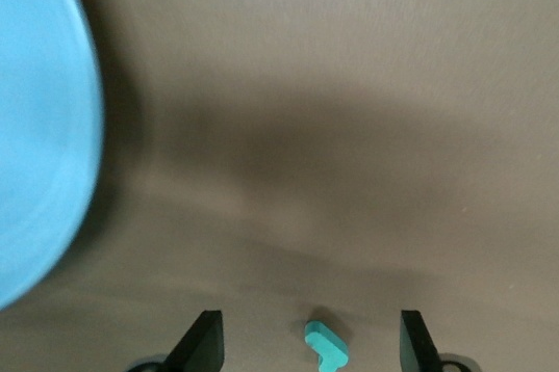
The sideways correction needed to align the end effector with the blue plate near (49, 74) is 9.3 cm left.
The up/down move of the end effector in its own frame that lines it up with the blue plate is 10.0 cm up.
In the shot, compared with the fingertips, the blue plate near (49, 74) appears higher.
